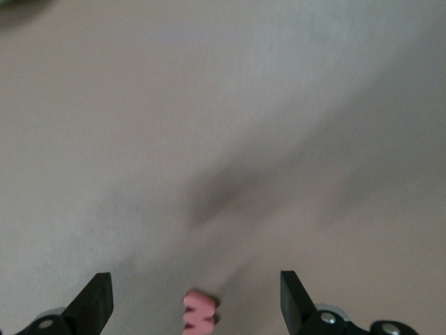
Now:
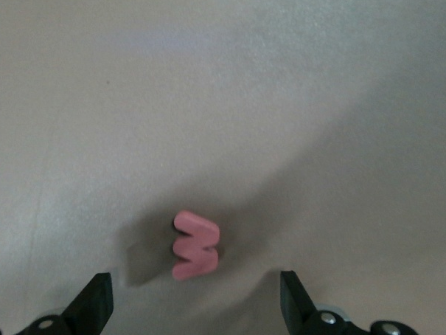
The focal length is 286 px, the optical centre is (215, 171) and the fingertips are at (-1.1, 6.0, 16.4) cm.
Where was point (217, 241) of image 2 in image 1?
[214, 313]
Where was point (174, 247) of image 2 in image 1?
[183, 318]
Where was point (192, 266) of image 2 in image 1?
[196, 330]
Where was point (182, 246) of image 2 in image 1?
[189, 317]
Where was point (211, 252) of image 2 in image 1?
[210, 321]
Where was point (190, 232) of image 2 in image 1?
[194, 308]
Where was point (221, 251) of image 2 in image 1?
[218, 318]
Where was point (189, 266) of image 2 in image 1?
[193, 330]
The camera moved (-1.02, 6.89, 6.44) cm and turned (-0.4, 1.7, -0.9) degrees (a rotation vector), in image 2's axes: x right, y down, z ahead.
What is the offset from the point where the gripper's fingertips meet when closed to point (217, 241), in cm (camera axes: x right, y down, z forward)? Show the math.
In image 1: (214, 313)
Lens distortion: small
Corrected for the turn = (214, 313) rotated by (0.4, -1.7, 0.9) degrees = (203, 311)
Shift in y = 311 - 241 = 70 px
Pixels from centre = 311 - 171 = 140 px
Depth = (focal length * move down - pixels from centre * move ahead) / shift = (286 * 6.89 - 140 * 6.44) / 70 = (1970.54 - 901.6) / 70 = 1068.94 / 70 = 15.3 cm
Right of the camera = (x - centre x) * depth / focal length = (217 - 215) * 15.3 / 286 = 0.1 cm
Down from the camera = (y - centre y) * depth / focal length = (241 - 171) * 15.3 / 286 = 3.7 cm
From the fingertips = (right, down, depth) - fingertips = (0.1, 3.7, 15.3) - (-1.1, 6.0, 16.4) = (1.2, -2.3, -1.1) cm
Between the fingers? no
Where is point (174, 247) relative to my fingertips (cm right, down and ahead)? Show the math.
In image 1: (183, 318)
Lens distortion: small
Corrected for the turn = (183, 318) rotated by (0.4, -1.7, 0.9) degrees = (172, 315)
Shift in y = 315 - 247 = 68 px
Pixels from centre = 315 - 171 = 144 px
Depth = (focal length * move down - pixels from centre * move ahead) / shift = (286 * 6.89 - 144 * 6.44) / 68 = (1970.54 - 927.36) / 68 = 1043.18 / 68 = 15.3 cm
Right of the camera = (x - centre x) * depth / focal length = (174 - 215) * 15.3 / 286 = -2.2 cm
Down from the camera = (y - centre y) * depth / focal length = (247 - 171) * 15.3 / 286 = 4.1 cm
From the fingertips = (right, down, depth) - fingertips = (-2.2, 4.1, 15.3) - (-1.1, 6.0, 16.4) = (-1.1, -1.9, -1.1) cm
Between the fingers? no
